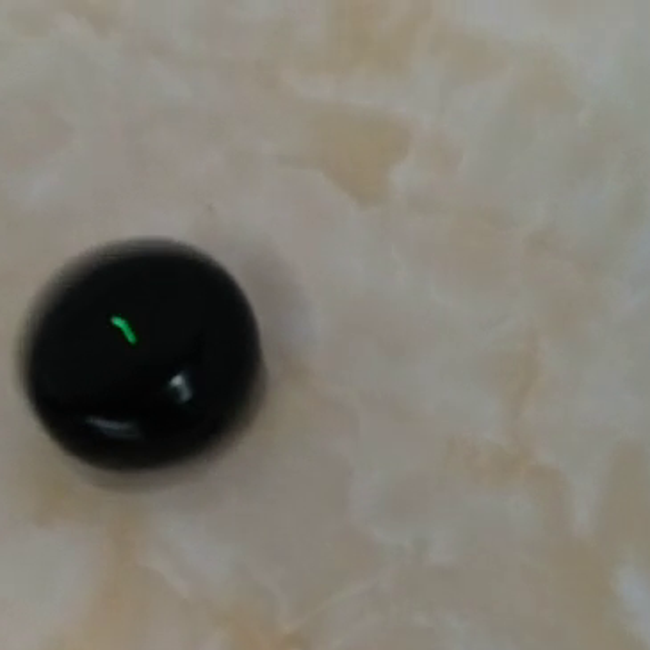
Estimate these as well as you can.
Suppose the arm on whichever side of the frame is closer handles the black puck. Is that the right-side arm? no
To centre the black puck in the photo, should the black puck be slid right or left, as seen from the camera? right
